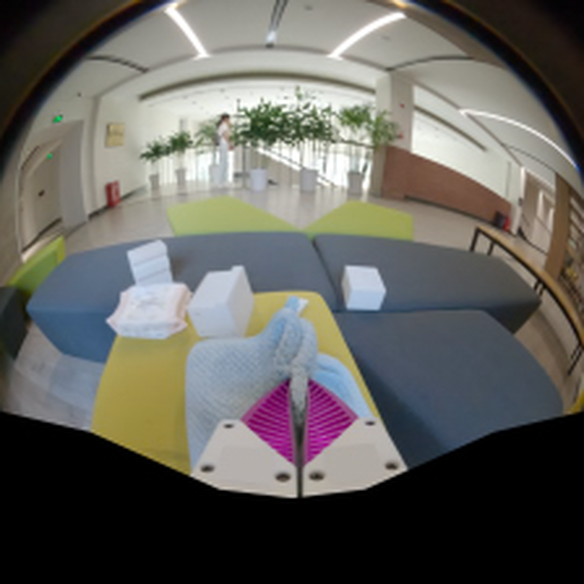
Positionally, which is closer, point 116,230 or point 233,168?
point 116,230

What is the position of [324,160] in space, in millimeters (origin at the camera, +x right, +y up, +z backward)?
(667, 2716, -4137)

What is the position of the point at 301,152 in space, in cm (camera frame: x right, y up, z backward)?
(17.3, 274.1, -390.1)

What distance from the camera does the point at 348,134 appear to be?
11.463 ft

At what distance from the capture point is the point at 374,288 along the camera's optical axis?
0.482m

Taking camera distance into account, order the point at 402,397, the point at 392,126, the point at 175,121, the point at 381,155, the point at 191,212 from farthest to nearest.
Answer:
the point at 175,121, the point at 381,155, the point at 392,126, the point at 191,212, the point at 402,397

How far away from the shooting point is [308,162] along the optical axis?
4.122 metres

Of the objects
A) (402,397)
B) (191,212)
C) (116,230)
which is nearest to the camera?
(402,397)

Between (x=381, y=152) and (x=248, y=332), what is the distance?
15.574 ft

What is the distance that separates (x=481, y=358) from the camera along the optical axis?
363 mm

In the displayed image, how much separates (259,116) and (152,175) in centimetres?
369.8

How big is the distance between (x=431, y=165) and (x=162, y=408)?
5.766m

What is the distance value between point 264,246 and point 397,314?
0.479 m

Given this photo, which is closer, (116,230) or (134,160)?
(116,230)

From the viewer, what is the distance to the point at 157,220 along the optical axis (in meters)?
2.454

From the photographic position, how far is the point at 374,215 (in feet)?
4.066

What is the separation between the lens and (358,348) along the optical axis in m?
0.411

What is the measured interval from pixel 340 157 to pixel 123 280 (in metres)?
4.940

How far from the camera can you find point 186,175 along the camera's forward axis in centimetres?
510.8

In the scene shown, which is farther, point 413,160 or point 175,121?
point 175,121

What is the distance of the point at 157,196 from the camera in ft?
12.605

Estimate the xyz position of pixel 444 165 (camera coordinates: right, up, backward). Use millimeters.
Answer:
(3580, 2964, -3800)

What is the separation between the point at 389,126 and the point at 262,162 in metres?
2.756
